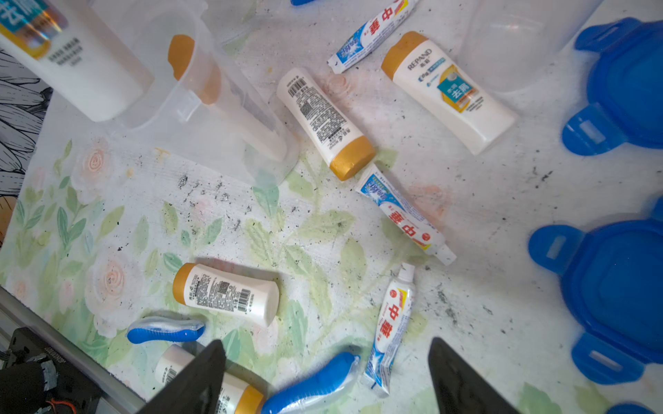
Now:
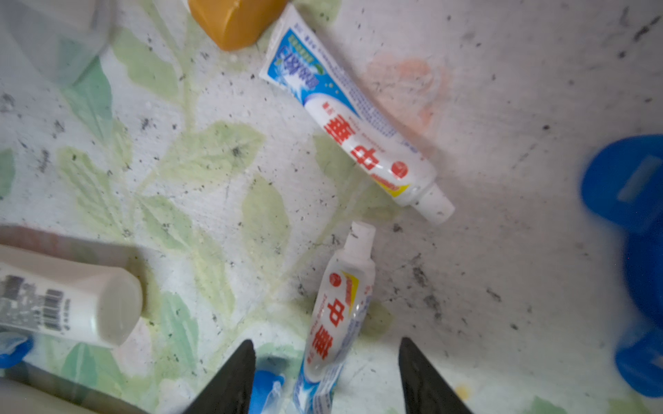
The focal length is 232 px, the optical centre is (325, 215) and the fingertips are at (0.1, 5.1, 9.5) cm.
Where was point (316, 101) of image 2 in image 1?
[385, 205]
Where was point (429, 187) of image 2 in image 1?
[441, 245]
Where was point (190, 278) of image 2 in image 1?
[307, 292]
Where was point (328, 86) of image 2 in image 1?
[391, 198]
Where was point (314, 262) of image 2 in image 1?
[380, 285]
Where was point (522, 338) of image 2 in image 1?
[509, 339]
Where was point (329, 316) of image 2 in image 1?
[389, 314]
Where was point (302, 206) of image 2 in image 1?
[374, 254]
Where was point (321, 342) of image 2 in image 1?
[385, 328]
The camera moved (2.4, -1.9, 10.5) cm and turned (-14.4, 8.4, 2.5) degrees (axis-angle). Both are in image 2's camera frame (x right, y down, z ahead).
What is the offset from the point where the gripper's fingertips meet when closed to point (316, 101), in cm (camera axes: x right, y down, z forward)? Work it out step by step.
Same point in image 1: (385, 205)
Lens distortion: small, but non-square pixels can throw off triangulation
Estimated depth ≈ 9.0 cm
Right of the camera ≈ -0.3 cm
Down from the camera ≈ -4.1 cm
From the fingertips = (right, down, depth) - fingertips = (-0.3, -4.1, 9.0) - (0.1, 5.1, 9.5) = (-0.4, -9.2, -0.5) cm
If I closed now, would that point be between the fingertips? no
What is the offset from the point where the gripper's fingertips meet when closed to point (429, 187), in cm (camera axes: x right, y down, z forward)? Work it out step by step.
Same point in image 1: (441, 245)
Lens distortion: small
With the camera's turn undone = (441, 245) rotated by (14.4, -8.4, -2.5) degrees = (401, 182)
Shift in x = 401 - 429 = -28 px
Pixels from centre = 401 - 325 = 76 px
Depth = (focal length × move right - pixels from centre × move ahead) / shift = (232 × 2.4 - 76 × 10.5) / (-28) = (556.8 - 798) / (-28) = -241.2 / (-28) = 8.6 cm
Right of the camera = (x - centre x) × depth / focal length = (429 - 325) × 8.6 / 232 = 3.9 cm
Down from the camera = (y - centre y) × depth / focal length = (187 - 215) × 8.6 / 232 = -1.0 cm
From the fingertips = (right, down, depth) - fingertips = (3.9, -1.0, 8.6) - (0.1, 5.1, 9.5) = (3.8, -6.1, -0.9) cm
If I closed now, would that point be between the fingertips? no
